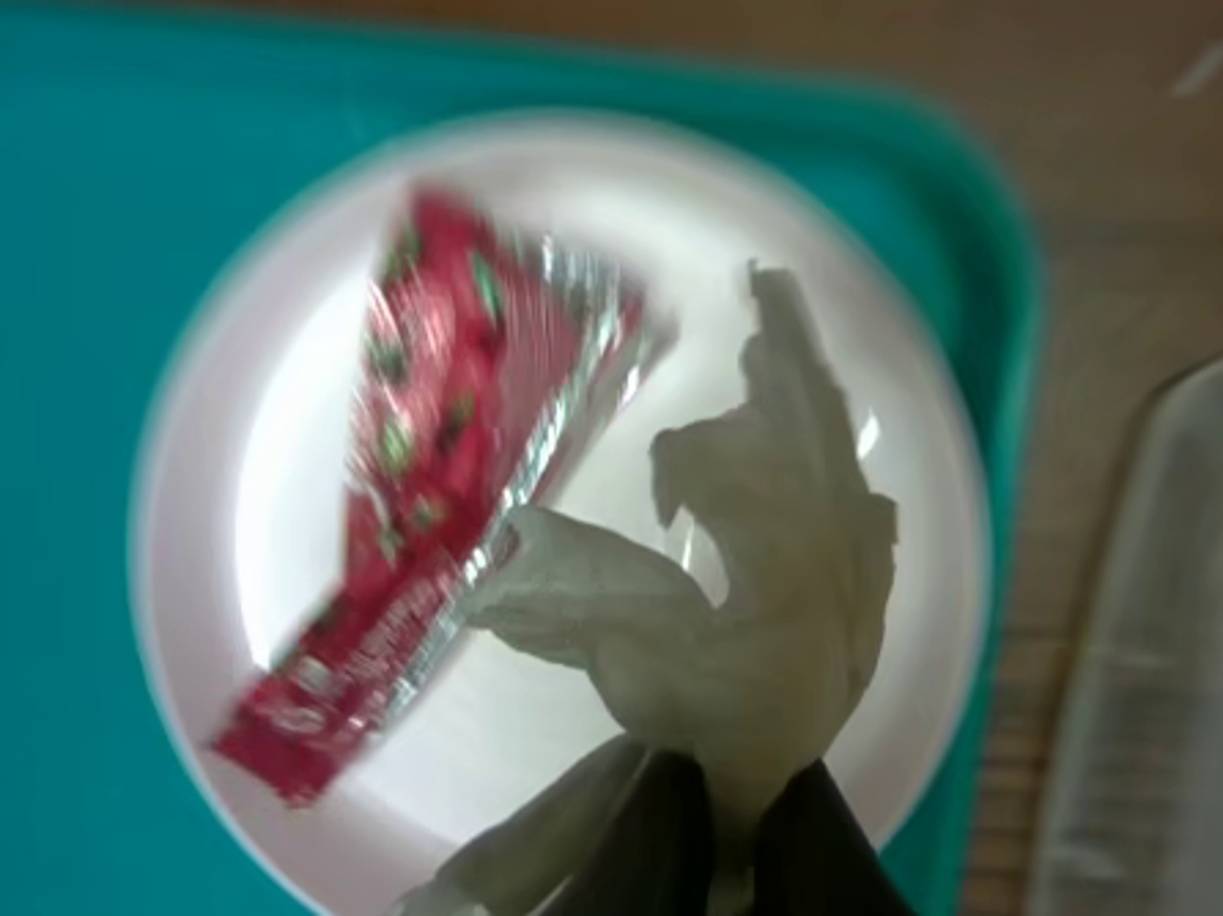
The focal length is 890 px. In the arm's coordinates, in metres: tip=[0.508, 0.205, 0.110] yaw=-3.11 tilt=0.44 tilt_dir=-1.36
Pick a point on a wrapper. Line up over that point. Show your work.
Wrapper: pixel (514, 333)
Spot straight below the gripper: (772, 586)
Offset right in the image ≈ -0.056 m
Offset up in the image ≈ 0.057 m
Image right, in the arm's axes = (cos(yaw), sin(yaw)) = (cos(-3.11), sin(-3.11)) = (-1.000, -0.032)
Image up, in the arm's axes = (-sin(yaw), cos(yaw)) = (0.032, -1.000)
Move = offset right * image right + offset up * image up = -0.056 * (-1.000, -0.032) + 0.057 * (0.032, -1.000) = (0.058, -0.055) m
Goal = tip + move = (0.508, 0.205) + (0.058, -0.055) = (0.566, 0.150) m
Distance to move = sqrt(0.058^2 + (-0.055)^2) = 0.080 m
Already lined up (within 0.02 m)? 0.080 >= 0.02, so no
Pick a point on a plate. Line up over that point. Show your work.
Plate: pixel (612, 179)
Spot straight below the gripper: (772, 586)
Offset right in the image ≈ -0.034 m
Offset up in the image ≈ 0.089 m
Image right, in the arm's axes = (cos(yaw), sin(yaw)) = (cos(-3.11), sin(-3.11)) = (-1.000, -0.032)
Image up, in the arm's axes = (-sin(yaw), cos(yaw)) = (0.032, -1.000)
Move = offset right * image right + offset up * image up = -0.034 * (-1.000, -0.032) + 0.089 * (0.032, -1.000) = (0.037, -0.088) m
Goal = tip + move = (0.508, 0.205) + (0.037, -0.088) = (0.545, 0.117) m
Distance to move = sqrt(0.037^2 + (-0.088)^2) = 0.095 m
Already lined up (within 0.02 m)? 0.095 >= 0.02, so no
